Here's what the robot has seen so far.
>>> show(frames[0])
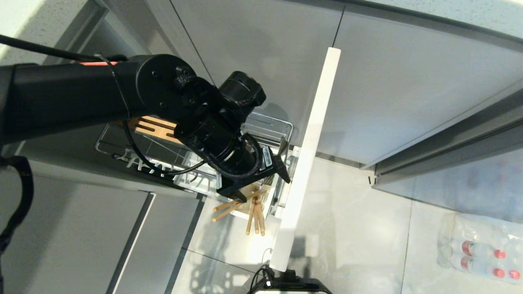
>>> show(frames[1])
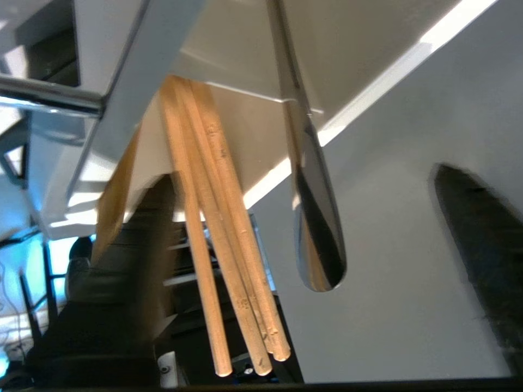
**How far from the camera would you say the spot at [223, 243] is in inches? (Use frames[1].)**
6.4 inches.

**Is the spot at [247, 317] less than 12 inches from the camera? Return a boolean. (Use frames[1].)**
True

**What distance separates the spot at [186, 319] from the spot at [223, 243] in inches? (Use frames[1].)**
13.7 inches.

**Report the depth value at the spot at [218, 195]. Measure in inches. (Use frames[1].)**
6.5 inches.

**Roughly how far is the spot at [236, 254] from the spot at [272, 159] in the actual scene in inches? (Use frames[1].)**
1.8 inches.

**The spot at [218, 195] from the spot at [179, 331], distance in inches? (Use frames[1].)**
13.6 inches.

